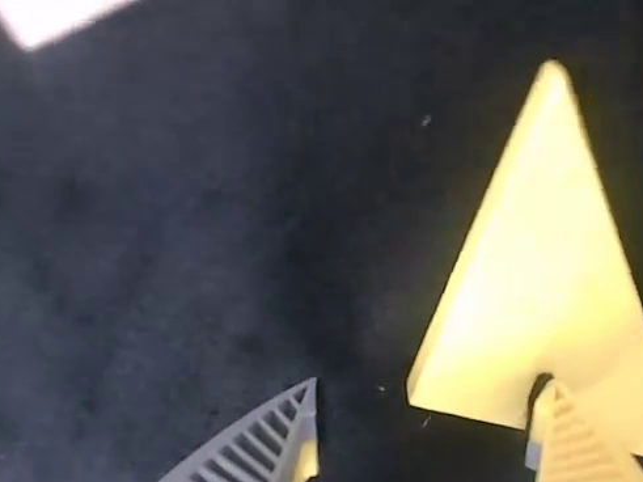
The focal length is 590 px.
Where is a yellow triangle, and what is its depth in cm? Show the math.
Location: (541, 297)
Edges: (429, 326), (624, 261)
Span in the image = √((624 − 429)² + (326 − 261)²) = 206 px
Actual span ≈ 3.9 cm
Depth = focal length × actual span / span in the image = 590 × 3.9 / 206 = 11.2 cm
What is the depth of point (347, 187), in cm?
10.7
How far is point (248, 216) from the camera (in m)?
0.110
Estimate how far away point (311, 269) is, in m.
0.116
